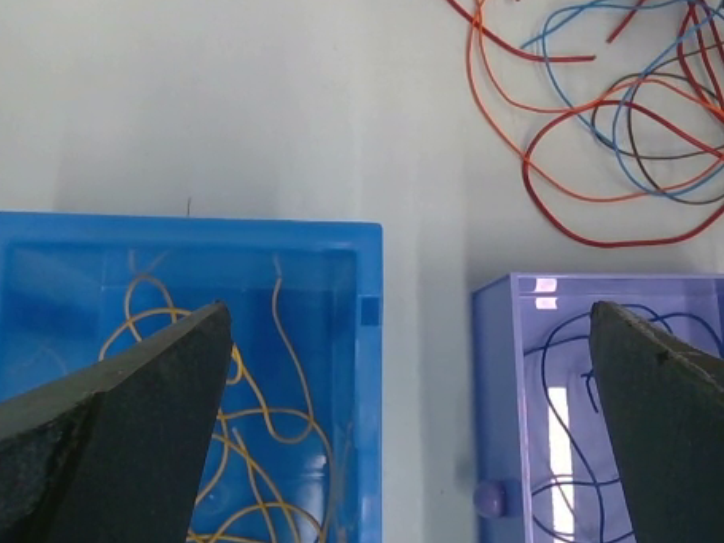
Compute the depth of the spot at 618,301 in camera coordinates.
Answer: 14.8 in
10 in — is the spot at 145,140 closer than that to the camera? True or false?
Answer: false
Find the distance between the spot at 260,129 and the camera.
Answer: 14.6 in
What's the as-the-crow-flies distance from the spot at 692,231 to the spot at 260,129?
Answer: 11.2 in
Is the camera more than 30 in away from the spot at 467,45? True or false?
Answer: false
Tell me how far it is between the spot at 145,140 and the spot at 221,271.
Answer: 4.4 in
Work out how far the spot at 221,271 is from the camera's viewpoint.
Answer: 11.9 in
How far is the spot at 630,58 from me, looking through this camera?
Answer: 16.0 in
